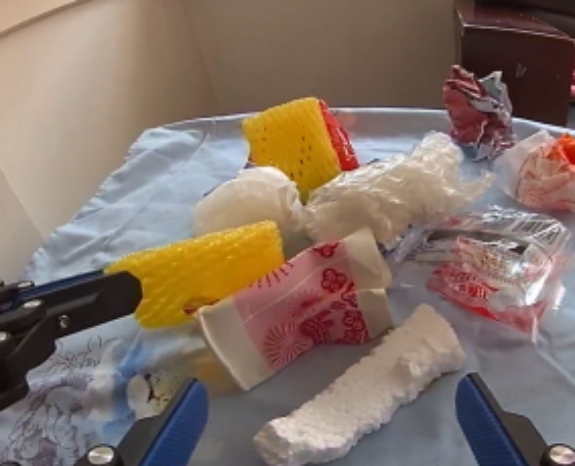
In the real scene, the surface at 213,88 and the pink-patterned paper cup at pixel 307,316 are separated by 146.5cm, point to point.
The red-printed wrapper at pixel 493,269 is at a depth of 14.2cm.
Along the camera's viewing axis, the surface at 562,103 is 44.0cm out.
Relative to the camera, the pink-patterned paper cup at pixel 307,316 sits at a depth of 15.9cm.
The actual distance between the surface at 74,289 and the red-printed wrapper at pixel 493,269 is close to 17.3cm.
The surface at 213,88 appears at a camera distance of 143.8cm.
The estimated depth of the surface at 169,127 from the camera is 44.1cm.
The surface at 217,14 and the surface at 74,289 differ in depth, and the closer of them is the surface at 74,289.
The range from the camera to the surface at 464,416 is 9.4cm.
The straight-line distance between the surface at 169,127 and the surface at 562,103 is 57.6cm.
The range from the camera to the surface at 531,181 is 20.2cm.
